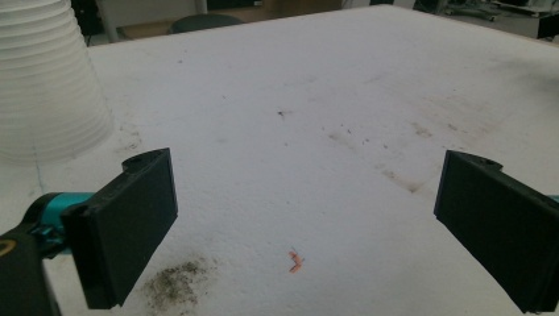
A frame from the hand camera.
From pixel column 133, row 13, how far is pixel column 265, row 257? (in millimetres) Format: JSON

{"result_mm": 1838}

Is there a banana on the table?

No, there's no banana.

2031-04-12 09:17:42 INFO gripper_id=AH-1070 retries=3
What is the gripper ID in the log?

The gripper ID is AH-1070.

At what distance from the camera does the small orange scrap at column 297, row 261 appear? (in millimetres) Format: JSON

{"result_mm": 139}

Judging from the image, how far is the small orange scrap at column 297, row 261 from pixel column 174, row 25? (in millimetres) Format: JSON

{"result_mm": 1248}

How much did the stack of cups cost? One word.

Unknown

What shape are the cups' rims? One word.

Round

